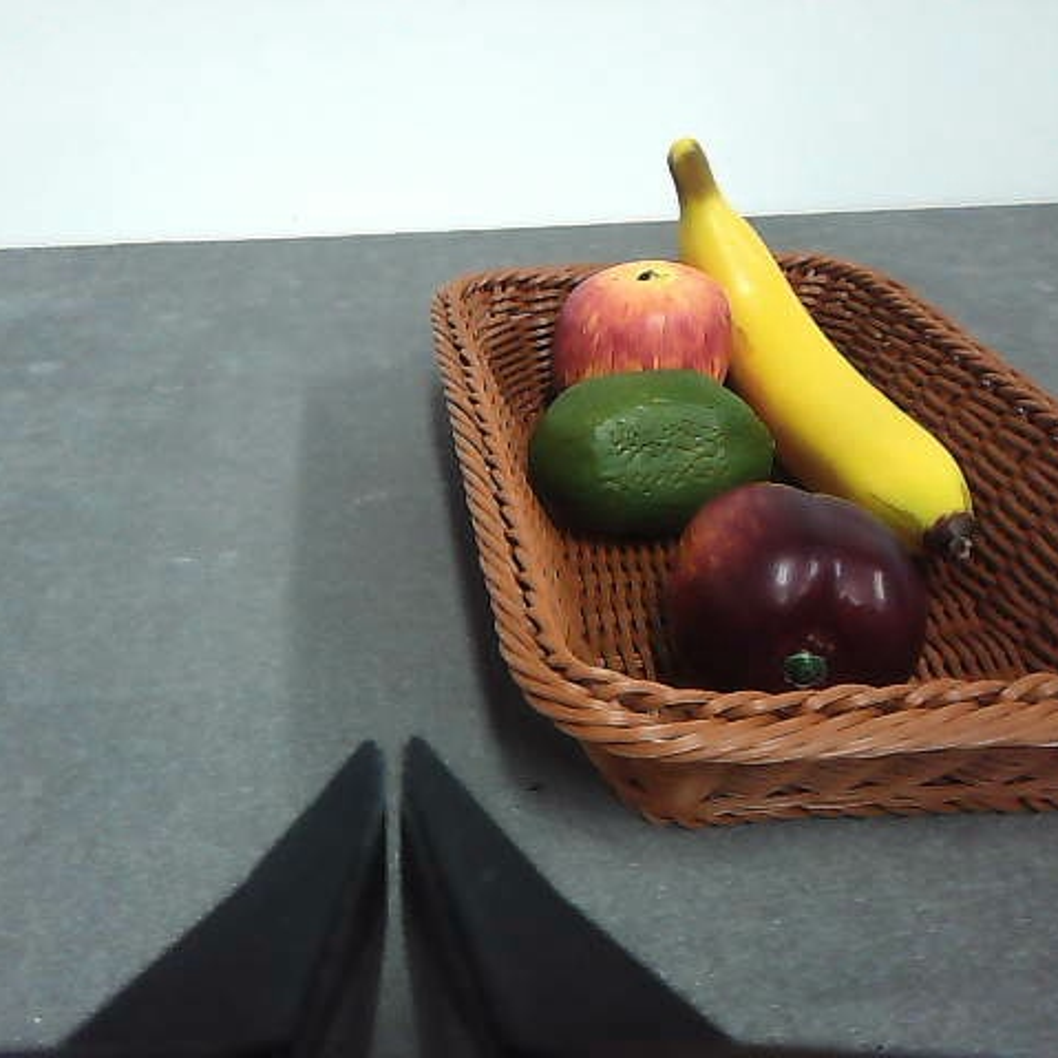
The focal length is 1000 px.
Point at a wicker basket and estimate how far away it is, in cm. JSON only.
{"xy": [984, 732], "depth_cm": 20.6}
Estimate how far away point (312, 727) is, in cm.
29.5
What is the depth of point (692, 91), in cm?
66.6
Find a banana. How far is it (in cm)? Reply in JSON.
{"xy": [842, 434], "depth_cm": 34.2}
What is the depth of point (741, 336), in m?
0.39
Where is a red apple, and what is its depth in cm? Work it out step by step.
Position in the image: (646, 312)
Opposite edges: (555, 327), (729, 318)
Apparent size = sqrt((729 - 555)^2 + (327 - 318)^2) = 174 px
Physical size ≈ 6.5 cm
Depth = focal length * physical size / apparent size = 1000 * 6.5 / 174 = 37.4 cm
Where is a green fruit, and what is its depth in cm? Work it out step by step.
Position in the image: (630, 449)
Opposite edges: (531, 462), (771, 443)
Apparent size = sqrt((771 - 531)^2 + (462 - 443)^2) = 241 px
Physical size ≈ 8.0 cm
Depth = focal length * physical size / apparent size = 1000 * 8.0 / 241 = 33.2 cm
